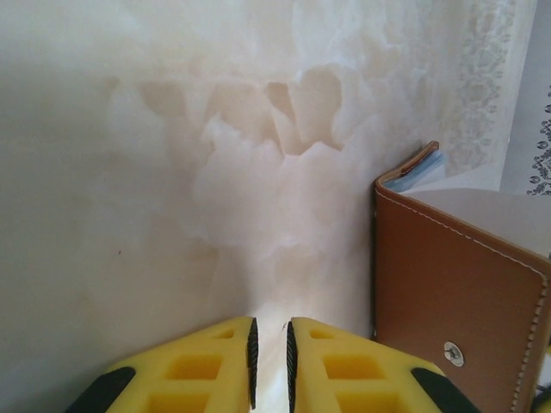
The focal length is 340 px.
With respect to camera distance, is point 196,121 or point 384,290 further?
point 384,290

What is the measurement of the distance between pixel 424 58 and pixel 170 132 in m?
0.16

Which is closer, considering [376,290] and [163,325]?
[163,325]

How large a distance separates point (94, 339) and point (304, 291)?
0.07 meters

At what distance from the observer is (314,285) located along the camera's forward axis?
12.7 centimetres

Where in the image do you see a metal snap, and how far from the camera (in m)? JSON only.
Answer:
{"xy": [449, 349], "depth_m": 0.132}

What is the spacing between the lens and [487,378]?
4.66 inches

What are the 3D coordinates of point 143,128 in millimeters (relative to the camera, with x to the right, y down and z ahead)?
(-24, -15, 64)

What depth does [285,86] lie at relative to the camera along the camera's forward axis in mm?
94

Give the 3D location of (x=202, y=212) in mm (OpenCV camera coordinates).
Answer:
(-16, 1, 79)

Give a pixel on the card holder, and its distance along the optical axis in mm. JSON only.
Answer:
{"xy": [456, 285], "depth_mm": 120}

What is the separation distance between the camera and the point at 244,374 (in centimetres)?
6.9

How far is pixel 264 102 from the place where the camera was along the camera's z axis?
0.09 m

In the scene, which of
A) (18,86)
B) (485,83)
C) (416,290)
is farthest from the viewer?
(485,83)

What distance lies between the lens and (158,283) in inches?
2.89

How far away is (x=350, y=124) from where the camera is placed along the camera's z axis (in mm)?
126

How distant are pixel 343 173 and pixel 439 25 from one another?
0.406 feet

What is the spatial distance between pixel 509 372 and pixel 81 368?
12.7 cm

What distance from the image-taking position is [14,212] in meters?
0.05
